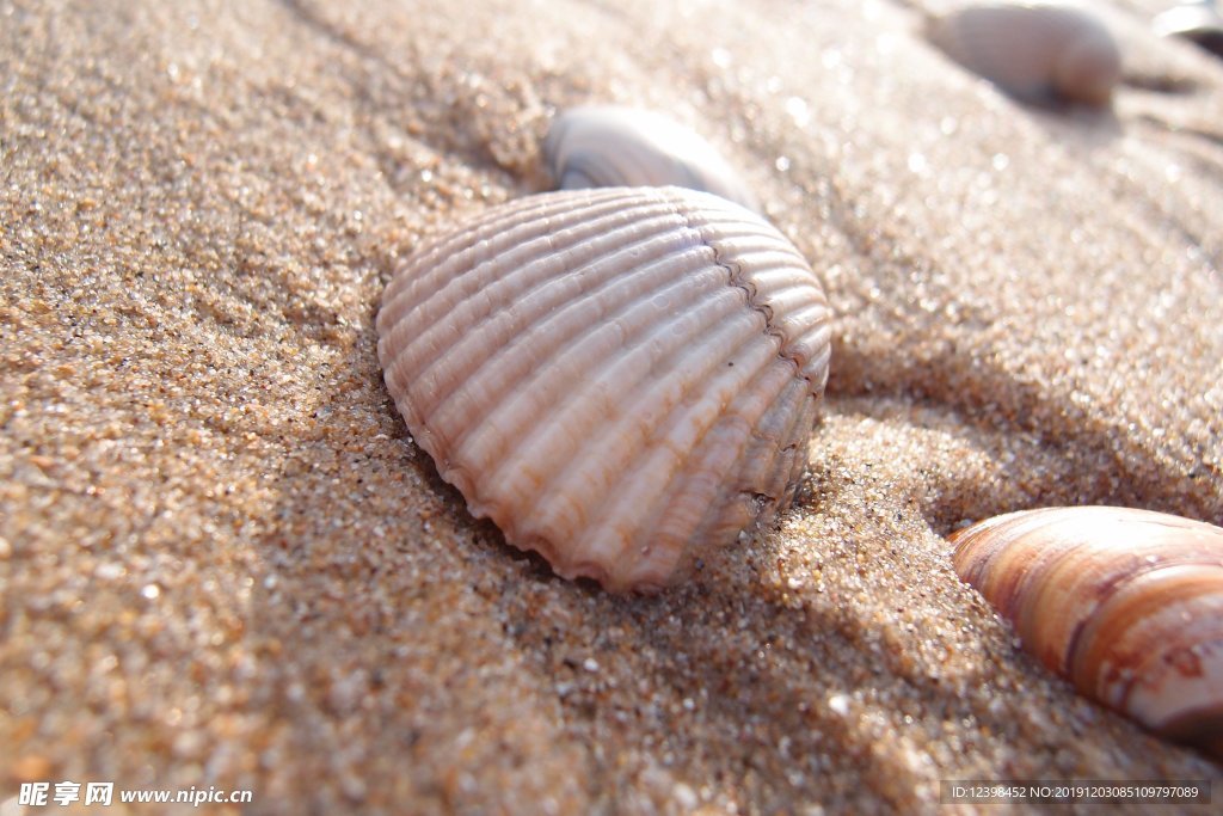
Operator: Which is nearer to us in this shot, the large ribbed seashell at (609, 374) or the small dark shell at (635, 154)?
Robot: Looks like the large ribbed seashell.
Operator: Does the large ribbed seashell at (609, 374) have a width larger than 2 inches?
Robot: no
